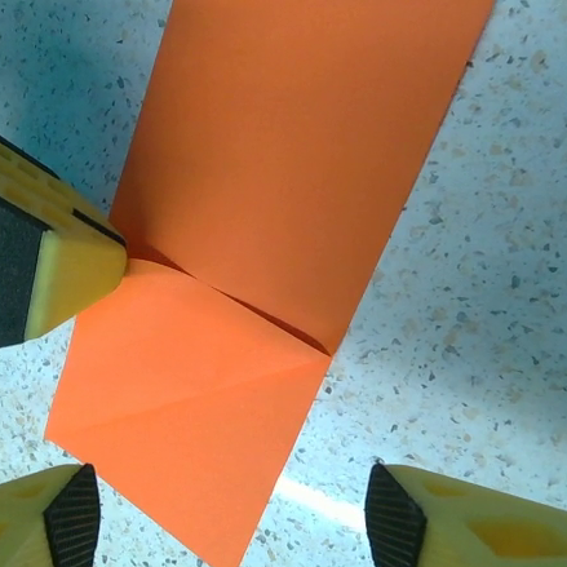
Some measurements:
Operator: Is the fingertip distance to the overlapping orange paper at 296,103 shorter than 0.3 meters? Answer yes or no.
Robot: Yes.
